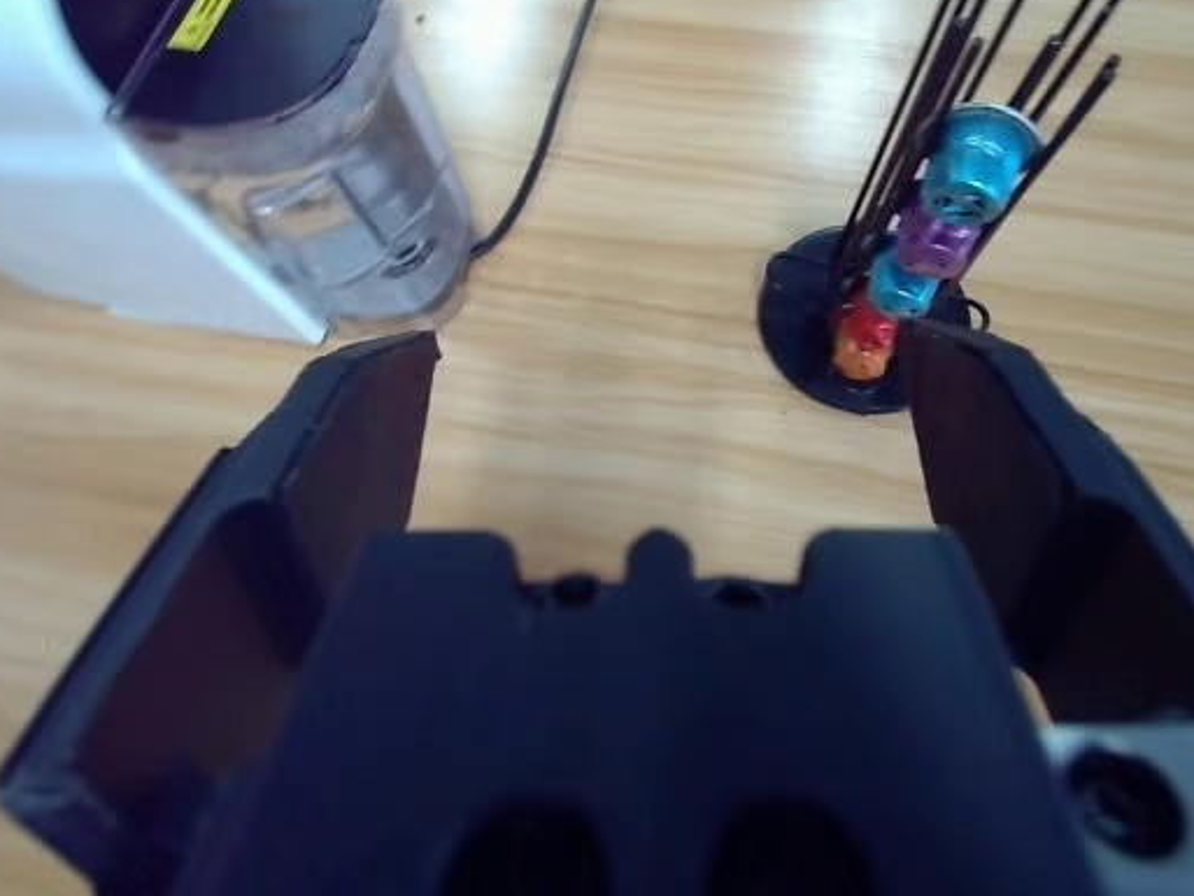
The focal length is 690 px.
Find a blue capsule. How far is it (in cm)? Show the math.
Location: (981, 157)
Edge pixels: (941, 144), (1016, 187)
Span in pixels = √((1016 - 941)² + (187 - 144)²) = 86 px
Real span ≈ 2.6 cm
Distance from the camera = focal length × real span / span in pixels = 690 × 2.6 / 86 = 20.9 cm
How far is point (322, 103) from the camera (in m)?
0.223
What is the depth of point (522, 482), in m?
0.342
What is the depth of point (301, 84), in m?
0.221
